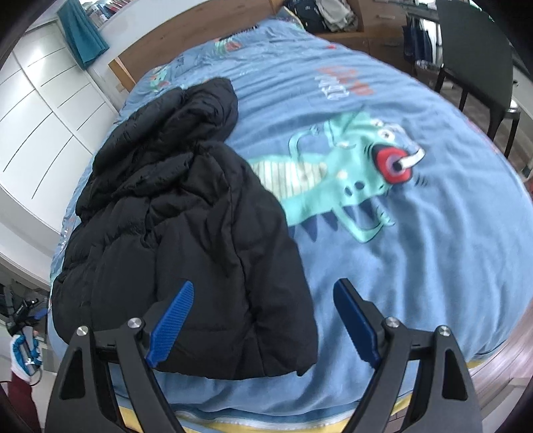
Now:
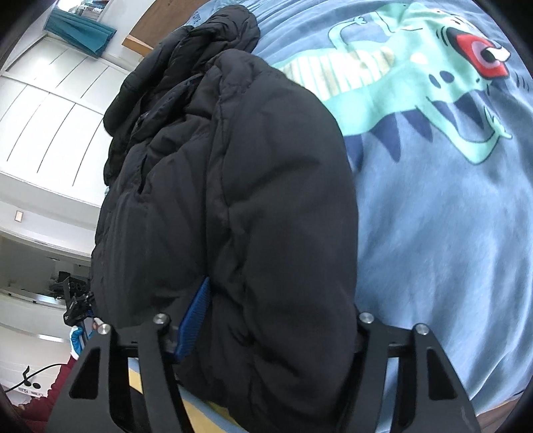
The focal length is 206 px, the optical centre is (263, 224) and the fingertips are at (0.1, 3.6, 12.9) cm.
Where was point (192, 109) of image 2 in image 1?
[189, 187]
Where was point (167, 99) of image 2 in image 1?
[169, 172]
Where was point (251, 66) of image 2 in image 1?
[242, 168]
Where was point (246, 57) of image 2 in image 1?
[237, 159]
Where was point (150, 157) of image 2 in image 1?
[152, 214]
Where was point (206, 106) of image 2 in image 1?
[201, 188]
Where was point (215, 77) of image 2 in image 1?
[217, 171]
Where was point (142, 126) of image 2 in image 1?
[143, 185]
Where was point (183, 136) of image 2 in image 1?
[185, 206]
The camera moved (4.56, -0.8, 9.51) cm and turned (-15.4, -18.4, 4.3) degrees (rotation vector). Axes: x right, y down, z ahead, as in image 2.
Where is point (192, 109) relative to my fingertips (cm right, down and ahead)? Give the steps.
Match in image 1: (189, 187)
Lens distortion: too large to triangulate
Depth by eye ≈ 15.6 cm
Right of the camera ≈ -6.4 cm
Down from the camera ≈ -10.4 cm
From the fingertips = (right, down, depth) - fingertips = (-6.4, -10.4, 15.6) - (0.1, 3.6, 12.9) = (-6.5, -14.0, 2.7) cm
Is that point where the fingertips would close? no
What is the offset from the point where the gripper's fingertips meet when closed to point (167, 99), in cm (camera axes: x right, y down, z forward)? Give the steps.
Match in image 1: (169, 172)
Lens distortion: too large to triangulate
Depth by eye ≈ 17.1 cm
Right of the camera ≈ -10.2 cm
Down from the camera ≈ -13.3 cm
From the fingertips = (right, down, depth) - fingertips = (-10.2, -13.3, 17.1) - (0.1, 3.6, 12.9) = (-10.3, -16.9, 4.2) cm
Is that point where the fingertips would close? no
